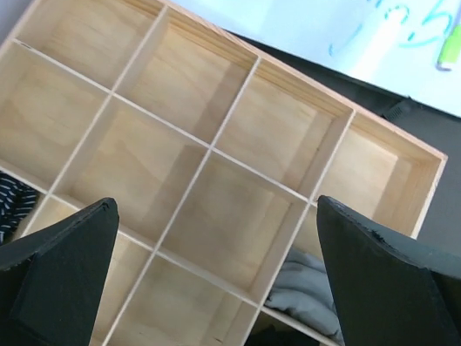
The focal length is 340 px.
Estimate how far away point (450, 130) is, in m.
0.406
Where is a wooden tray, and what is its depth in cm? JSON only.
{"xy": [113, 95], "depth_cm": 32.8}
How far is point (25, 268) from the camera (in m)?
0.079
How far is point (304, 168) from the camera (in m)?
0.379
